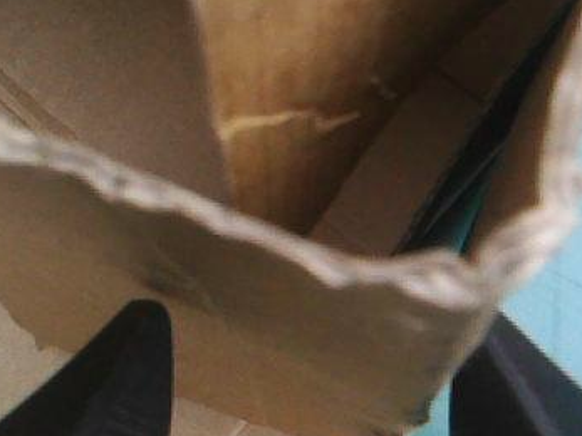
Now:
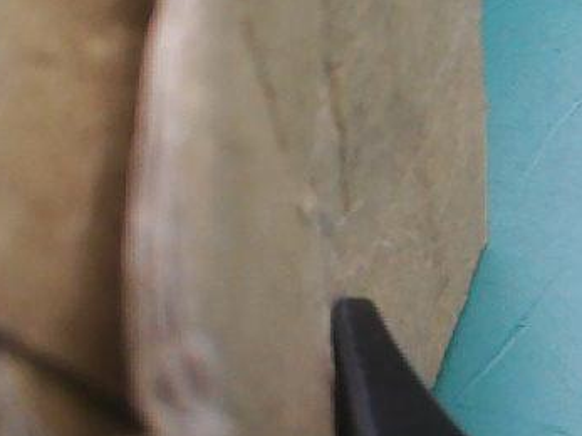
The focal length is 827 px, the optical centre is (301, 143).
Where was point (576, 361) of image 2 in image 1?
out of view
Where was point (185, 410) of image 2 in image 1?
moved
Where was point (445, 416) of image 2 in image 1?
on the gripper
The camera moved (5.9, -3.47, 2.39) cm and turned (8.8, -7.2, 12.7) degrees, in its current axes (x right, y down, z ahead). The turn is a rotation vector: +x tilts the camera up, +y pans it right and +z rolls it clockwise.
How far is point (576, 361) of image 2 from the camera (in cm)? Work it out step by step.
Same point in image 1: out of view, so can't triangulate
Depth ≈ 20.1 cm
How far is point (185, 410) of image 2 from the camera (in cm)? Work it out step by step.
Same point in image 1: it moved, so can't triangulate
Depth ≈ 6.6 cm
